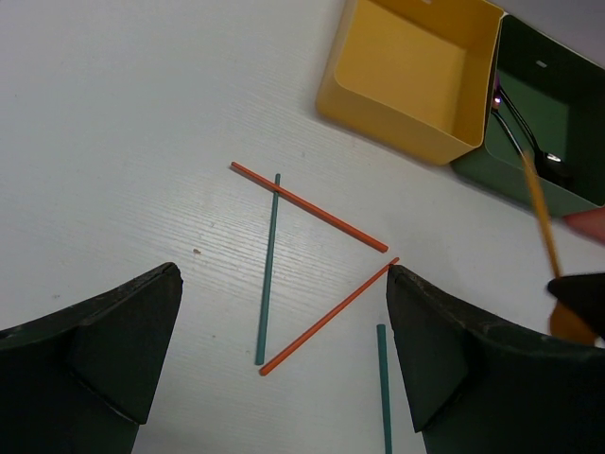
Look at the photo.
### I'm wondering how far the surface at 321,248 is from the black utensil near 548,166. Answer in a sentence.
The distance from the black utensil near 548,166 to the surface at 321,248 is 34.5 centimetres.

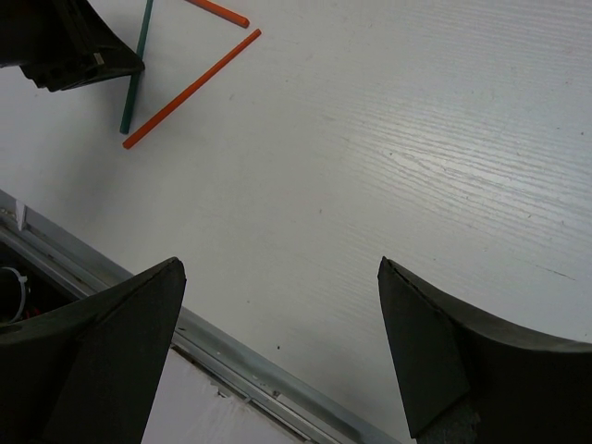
### I'm wondering how far the metal rail near 240,356 is from the surface at 436,156. Answer in a sentence.
The distance from the surface at 436,156 to the metal rail near 240,356 is 23.4 centimetres.

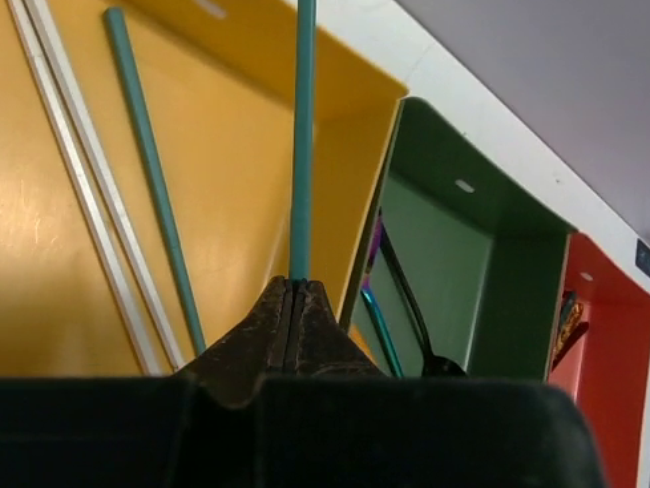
### I'm wondering how far the surface at 53,23 is from the grey-green chopstick near 303,109. Answer in a sentence.
The distance from the grey-green chopstick near 303,109 to the surface at 53,23 is 11.4 centimetres.

